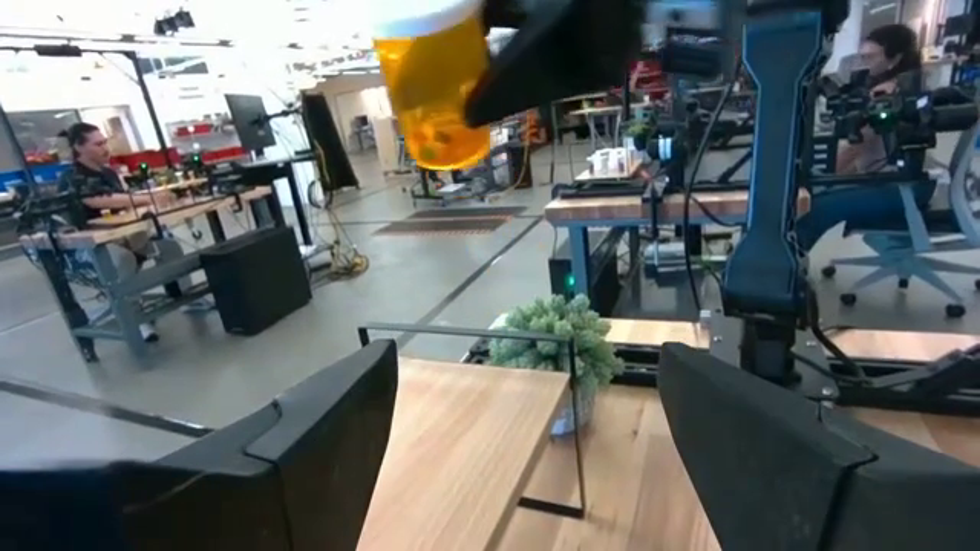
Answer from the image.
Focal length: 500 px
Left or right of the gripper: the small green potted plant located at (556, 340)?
right
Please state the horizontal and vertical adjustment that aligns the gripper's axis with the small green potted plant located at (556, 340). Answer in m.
0.052 right / 0.173 down
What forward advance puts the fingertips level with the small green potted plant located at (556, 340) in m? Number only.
0.354
